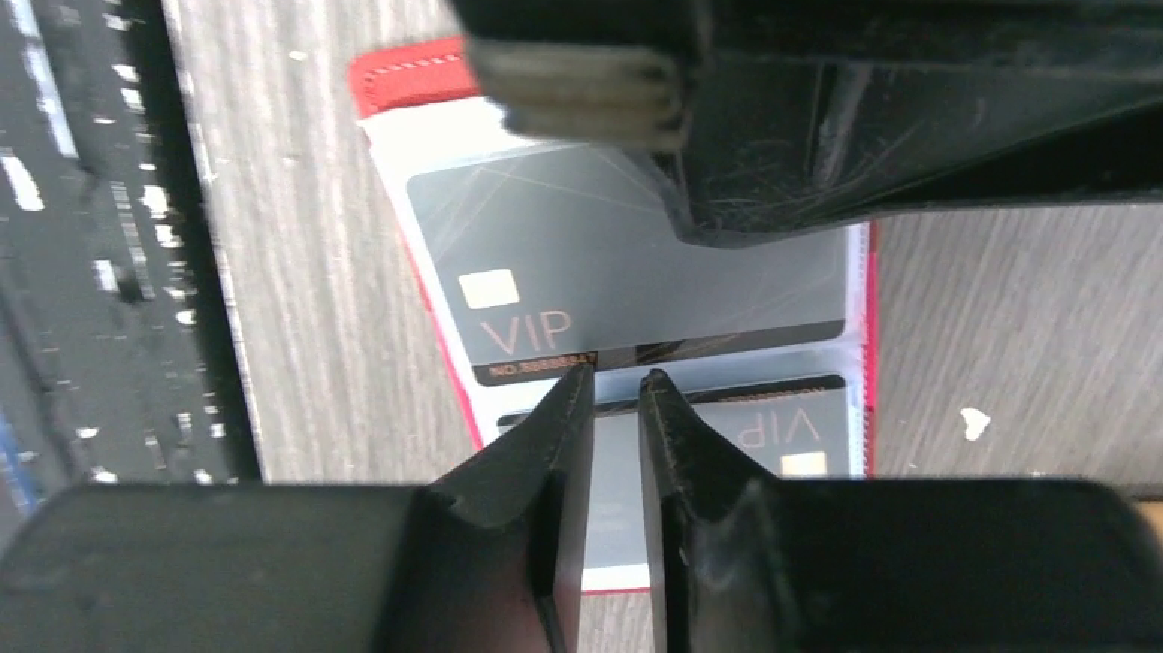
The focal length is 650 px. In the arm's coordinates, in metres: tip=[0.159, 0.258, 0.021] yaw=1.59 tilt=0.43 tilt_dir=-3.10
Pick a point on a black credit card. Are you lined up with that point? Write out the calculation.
Black credit card: pixel (574, 283)
Spot straight below the gripper: (613, 379)
Gap right in the picture: about -0.007 m
Gap up in the picture: about 0.026 m
Picture right, in the arm's axes = (cos(yaw), sin(yaw)) = (cos(1.59), sin(1.59)) = (-0.019, 1.000)
Picture up, in the arm's axes = (-sin(yaw), cos(yaw)) = (-1.000, -0.019)
Move = gap right * picture right + gap up * picture up = -0.007 * (-0.019, 1.000) + 0.026 * (-1.000, -0.019) = (-0.026, -0.007) m
New position = tip + move = (0.159, 0.258) + (-0.026, -0.007) = (0.133, 0.251) m
Distance to move = sqrt((-0.026)^2 + (-0.007)^2) = 0.027 m
Lined up (within 0.02 m)? 0.027 >= 0.02, so no
